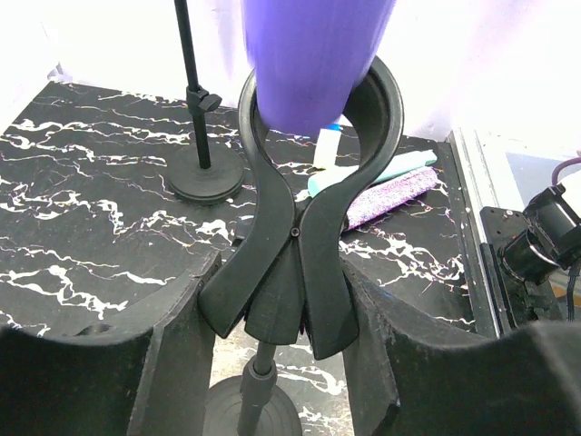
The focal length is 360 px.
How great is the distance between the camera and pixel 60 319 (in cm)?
39.2

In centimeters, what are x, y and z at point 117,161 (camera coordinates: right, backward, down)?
(-25.1, -53.4, -9.0)

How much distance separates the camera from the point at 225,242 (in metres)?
0.472

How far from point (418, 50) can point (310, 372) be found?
0.498 meters

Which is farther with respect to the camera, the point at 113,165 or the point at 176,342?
the point at 113,165

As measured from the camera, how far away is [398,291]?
1.505 feet

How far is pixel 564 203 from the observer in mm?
380

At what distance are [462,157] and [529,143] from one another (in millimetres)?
162

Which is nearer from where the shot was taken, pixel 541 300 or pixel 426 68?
pixel 541 300

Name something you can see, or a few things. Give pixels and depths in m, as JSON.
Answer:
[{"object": "black stand clip", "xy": [329, 263], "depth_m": 0.107}]

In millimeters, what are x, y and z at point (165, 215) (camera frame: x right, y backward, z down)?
(-162, -486, -7)

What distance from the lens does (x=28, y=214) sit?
1.521 feet

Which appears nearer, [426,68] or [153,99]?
[426,68]

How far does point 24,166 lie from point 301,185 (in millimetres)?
406

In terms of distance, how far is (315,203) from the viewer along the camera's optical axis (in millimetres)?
108

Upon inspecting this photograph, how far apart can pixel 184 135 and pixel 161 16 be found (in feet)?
0.615

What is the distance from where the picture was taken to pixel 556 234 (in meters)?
0.389

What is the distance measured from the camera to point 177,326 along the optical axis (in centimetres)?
8.9
